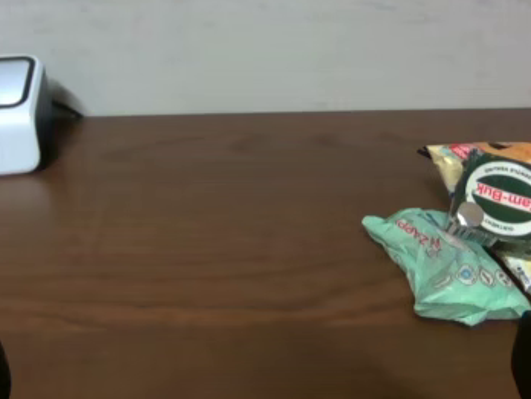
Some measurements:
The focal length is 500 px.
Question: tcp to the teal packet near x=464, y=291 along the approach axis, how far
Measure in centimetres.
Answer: 18.2 cm

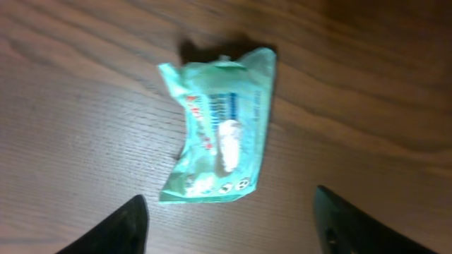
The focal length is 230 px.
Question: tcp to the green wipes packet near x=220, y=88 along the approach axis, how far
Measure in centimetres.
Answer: 6.4 cm

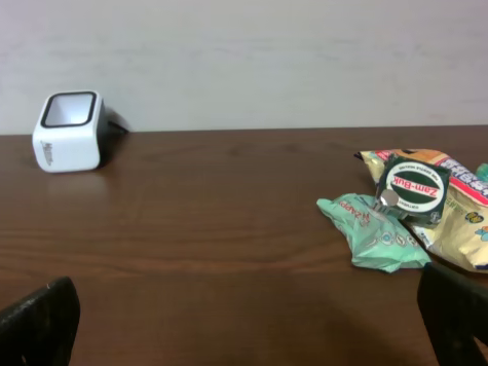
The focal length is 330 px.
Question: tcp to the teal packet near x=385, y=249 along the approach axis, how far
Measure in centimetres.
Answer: 18.2 cm

